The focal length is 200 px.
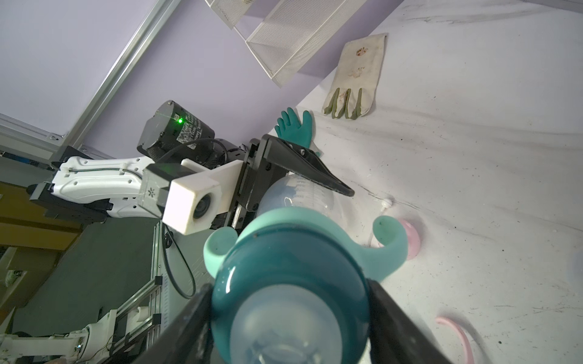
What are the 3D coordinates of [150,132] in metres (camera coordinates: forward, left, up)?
(0.209, 0.140, 0.043)

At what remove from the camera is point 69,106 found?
20.15 inches

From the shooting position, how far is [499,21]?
1.339ft

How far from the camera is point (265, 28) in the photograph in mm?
519

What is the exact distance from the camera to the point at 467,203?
0.338m

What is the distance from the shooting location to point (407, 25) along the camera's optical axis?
53.5 centimetres

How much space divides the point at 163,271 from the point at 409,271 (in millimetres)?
825

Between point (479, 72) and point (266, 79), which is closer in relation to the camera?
point (479, 72)

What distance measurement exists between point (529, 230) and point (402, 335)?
0.379 metres

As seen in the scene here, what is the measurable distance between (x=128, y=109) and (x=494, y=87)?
2.728 ft

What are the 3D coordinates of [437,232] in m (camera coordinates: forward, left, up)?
(0.348, -0.256, -0.087)

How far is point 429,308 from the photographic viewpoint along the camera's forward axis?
0.321m

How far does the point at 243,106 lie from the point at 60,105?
45.1 cm

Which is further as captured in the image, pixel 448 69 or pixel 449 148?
pixel 448 69

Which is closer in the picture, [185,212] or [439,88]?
[185,212]

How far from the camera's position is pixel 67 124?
538 mm

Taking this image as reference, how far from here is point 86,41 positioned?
444 mm
